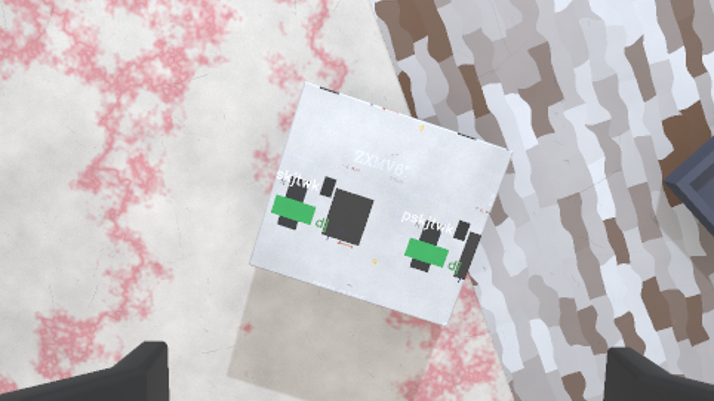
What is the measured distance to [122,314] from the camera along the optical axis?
0.41 m

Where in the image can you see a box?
(378,204)

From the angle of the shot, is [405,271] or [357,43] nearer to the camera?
[405,271]

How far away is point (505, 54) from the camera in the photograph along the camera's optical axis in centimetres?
38.5

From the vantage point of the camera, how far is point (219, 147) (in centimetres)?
39.5

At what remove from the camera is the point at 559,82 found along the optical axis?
0.39m

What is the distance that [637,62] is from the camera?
1.268ft

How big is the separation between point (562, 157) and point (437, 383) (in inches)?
7.11

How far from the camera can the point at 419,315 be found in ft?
1.17

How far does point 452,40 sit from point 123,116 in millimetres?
221

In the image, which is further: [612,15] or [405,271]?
[612,15]

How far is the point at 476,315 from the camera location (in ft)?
1.36

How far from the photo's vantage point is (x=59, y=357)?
419 millimetres

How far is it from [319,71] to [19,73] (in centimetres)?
19.6

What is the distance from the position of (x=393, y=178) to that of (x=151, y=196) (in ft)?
0.56

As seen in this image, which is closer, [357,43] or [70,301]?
[357,43]

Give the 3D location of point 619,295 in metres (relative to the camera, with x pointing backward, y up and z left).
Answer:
(-0.412, -0.066, -0.182)

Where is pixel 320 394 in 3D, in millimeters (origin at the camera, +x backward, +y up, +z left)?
(-424, -140, 26)
